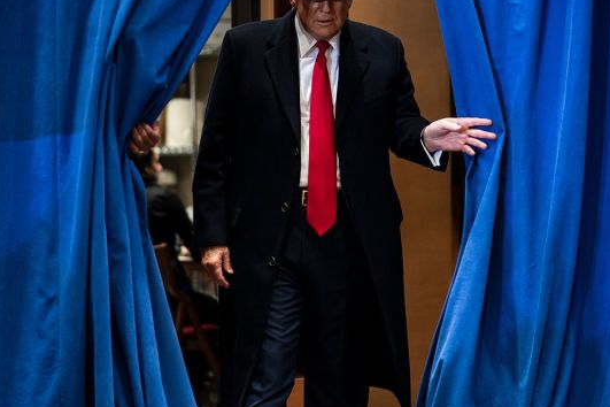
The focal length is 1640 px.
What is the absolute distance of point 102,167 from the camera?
144 inches

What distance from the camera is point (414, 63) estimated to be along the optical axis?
6036 mm

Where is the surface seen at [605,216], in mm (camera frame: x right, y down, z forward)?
(729, 32, 3955)

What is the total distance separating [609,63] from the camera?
156 inches

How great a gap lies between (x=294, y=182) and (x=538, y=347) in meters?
0.73

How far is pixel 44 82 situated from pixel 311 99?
765 mm

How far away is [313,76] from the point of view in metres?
4.15

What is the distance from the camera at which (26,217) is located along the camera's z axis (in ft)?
11.9

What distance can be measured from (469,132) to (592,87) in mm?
318

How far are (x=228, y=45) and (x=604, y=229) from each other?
1.07 m

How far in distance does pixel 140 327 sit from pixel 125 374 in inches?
4.3

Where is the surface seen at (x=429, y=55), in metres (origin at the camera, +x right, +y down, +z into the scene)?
(0.46, -0.54, 5.98)

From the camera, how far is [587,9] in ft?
12.8

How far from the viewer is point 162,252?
6.15 m

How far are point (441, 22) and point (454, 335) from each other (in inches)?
30.4

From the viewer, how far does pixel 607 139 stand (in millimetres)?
3960

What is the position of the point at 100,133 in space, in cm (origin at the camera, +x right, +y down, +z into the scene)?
(-46, -16, 366)

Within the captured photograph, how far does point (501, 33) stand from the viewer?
4028 millimetres
